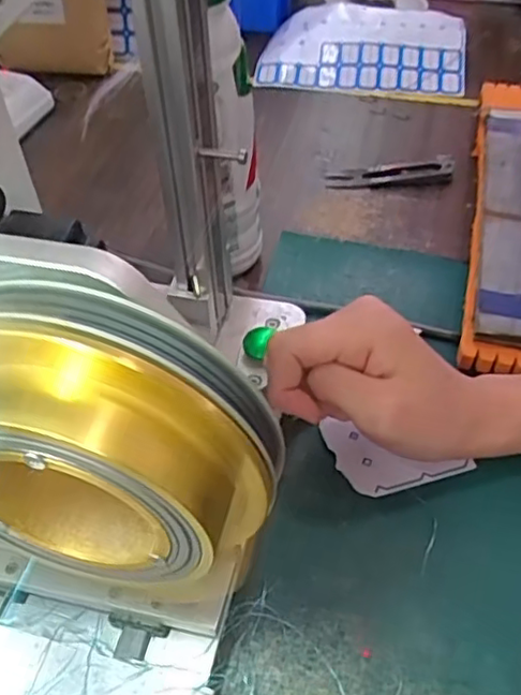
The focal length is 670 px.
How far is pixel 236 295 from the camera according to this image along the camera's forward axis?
462mm

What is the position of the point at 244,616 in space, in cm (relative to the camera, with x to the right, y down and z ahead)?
(-0.8, 13.6, 32.8)

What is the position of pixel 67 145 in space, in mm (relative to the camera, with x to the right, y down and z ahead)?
(-173, -178, 624)

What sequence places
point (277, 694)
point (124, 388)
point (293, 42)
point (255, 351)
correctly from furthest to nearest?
point (293, 42) → point (255, 351) → point (277, 694) → point (124, 388)

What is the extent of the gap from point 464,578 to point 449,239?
0.273 m

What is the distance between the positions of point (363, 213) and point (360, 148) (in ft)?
0.279

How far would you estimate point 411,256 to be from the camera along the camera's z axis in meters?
0.506

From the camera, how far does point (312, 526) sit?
0.363 metres

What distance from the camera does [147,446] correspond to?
7.14 inches

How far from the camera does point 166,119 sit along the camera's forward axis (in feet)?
1.073

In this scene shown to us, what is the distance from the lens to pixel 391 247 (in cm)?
52.6

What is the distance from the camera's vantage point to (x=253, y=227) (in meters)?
0.491

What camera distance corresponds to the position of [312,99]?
66.5 centimetres

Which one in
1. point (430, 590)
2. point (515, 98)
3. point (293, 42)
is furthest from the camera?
point (293, 42)

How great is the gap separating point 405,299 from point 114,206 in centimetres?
25.3

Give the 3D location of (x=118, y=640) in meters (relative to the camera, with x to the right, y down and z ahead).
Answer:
(-0.067, 0.137, 0.300)

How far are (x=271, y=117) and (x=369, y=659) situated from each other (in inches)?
19.24

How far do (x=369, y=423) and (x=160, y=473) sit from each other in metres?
0.170

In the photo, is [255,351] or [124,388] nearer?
[124,388]

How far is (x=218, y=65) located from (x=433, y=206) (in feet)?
0.744

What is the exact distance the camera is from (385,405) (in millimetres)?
325

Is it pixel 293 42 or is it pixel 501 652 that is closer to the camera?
pixel 501 652
